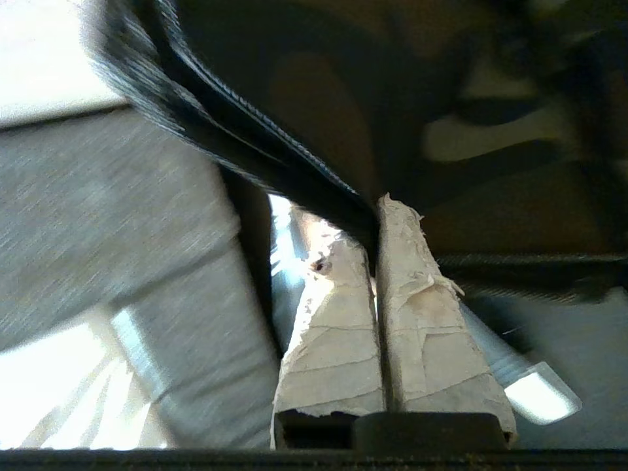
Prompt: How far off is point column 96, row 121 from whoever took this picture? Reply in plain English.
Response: The distance from the camera to point column 96, row 121 is 59.7 centimeters.

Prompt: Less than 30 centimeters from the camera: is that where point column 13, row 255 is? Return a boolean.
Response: false

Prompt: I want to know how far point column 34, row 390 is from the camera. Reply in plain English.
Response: Point column 34, row 390 sits 61.6 centimeters from the camera.

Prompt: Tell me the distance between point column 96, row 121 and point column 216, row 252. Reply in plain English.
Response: Point column 96, row 121 and point column 216, row 252 are 26.0 centimeters apart.

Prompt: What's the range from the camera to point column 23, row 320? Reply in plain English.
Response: Looking through the camera, point column 23, row 320 is about 56.9 centimeters away.

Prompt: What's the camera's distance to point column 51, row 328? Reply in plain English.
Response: Seen from the camera, point column 51, row 328 lies at a depth of 62.1 centimeters.

